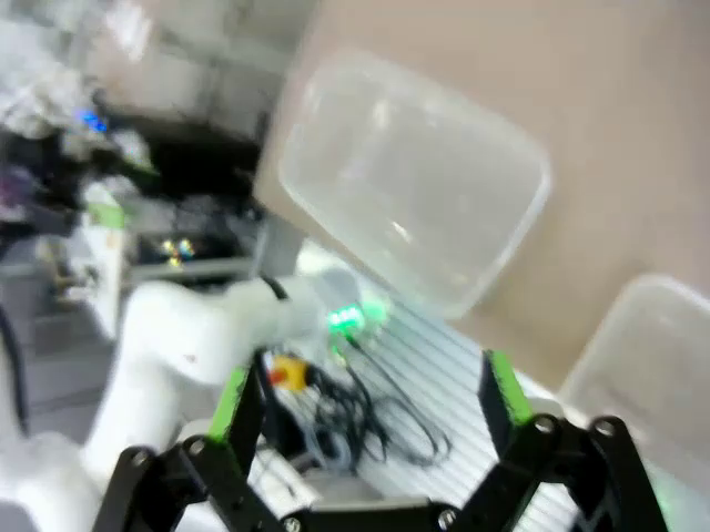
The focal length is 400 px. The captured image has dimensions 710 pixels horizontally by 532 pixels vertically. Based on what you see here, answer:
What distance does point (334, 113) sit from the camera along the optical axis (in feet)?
2.002

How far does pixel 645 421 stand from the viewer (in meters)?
0.351

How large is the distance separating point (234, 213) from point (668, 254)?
217.6 centimetres

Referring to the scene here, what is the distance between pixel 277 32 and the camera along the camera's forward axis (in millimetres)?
1951

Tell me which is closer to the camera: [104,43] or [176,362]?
[176,362]

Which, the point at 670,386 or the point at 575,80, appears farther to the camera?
the point at 575,80

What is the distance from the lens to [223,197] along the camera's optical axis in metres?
1.865

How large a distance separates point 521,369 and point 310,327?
37.8cm

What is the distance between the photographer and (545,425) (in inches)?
3.67

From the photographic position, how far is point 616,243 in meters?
0.370

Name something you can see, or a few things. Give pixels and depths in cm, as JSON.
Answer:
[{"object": "basket", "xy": [412, 176], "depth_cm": 53.2}]

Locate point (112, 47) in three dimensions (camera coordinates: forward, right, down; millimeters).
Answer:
(1429, -1145, -1074)

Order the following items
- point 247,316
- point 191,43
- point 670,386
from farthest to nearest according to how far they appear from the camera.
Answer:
1. point 191,43
2. point 247,316
3. point 670,386

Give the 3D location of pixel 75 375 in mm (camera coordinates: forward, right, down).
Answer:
(2042, -1756, 632)

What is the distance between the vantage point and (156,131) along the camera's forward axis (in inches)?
60.85

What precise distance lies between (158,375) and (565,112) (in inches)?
23.58

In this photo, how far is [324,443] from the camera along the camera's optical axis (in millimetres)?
842

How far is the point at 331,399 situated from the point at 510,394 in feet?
2.518
